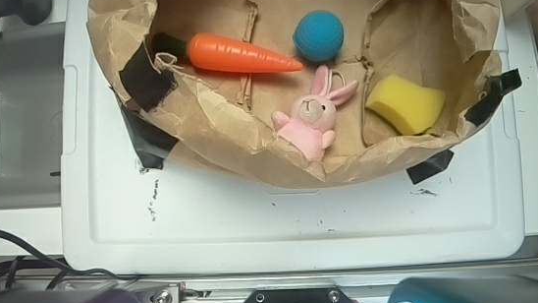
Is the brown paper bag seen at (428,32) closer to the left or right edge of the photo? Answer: right
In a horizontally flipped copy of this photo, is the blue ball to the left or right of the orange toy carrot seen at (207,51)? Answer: left
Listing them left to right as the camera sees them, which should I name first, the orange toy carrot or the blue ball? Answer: the orange toy carrot
